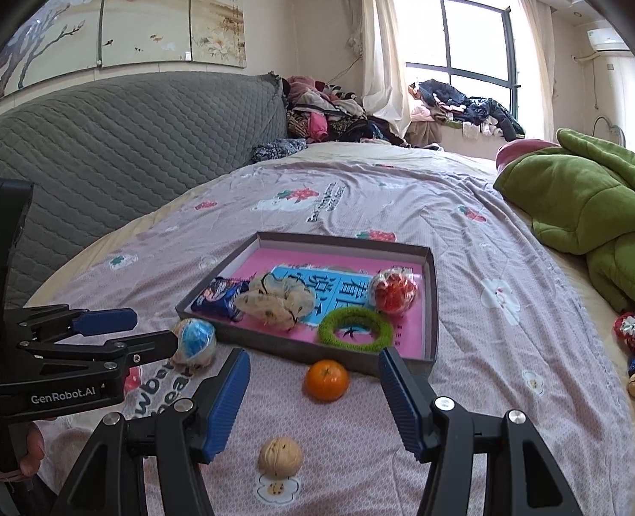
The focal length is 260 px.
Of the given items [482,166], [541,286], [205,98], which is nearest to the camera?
[541,286]

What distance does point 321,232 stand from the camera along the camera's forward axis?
20.21 inches

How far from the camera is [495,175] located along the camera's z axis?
3.210 feet

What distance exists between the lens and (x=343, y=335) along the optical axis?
10.87 inches

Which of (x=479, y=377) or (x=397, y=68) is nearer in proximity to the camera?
(x=479, y=377)

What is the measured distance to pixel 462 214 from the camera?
539 millimetres

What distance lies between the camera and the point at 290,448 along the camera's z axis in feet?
0.503

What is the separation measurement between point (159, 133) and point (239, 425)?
1039 mm

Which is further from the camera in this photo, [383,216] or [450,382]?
[383,216]

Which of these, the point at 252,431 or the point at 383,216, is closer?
the point at 252,431

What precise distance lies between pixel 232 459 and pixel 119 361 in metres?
0.131

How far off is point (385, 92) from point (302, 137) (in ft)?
3.497

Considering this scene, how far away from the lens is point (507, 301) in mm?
298

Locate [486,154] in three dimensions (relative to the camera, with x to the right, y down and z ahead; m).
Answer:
(1.777, -1.150, 2.214)

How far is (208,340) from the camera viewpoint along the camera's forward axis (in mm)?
229

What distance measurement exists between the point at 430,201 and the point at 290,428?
1.971 ft

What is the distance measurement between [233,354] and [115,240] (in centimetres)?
70.6

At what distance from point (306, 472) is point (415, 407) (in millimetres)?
144

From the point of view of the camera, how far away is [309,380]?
0.699 ft

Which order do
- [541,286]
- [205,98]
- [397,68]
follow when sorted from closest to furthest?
[541,286]
[205,98]
[397,68]

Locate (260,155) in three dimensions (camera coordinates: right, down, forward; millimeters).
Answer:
(-310, -565, 1341)

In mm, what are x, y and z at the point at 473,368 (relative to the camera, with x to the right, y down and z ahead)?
(163, 109, 218)

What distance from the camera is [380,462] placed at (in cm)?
15.3
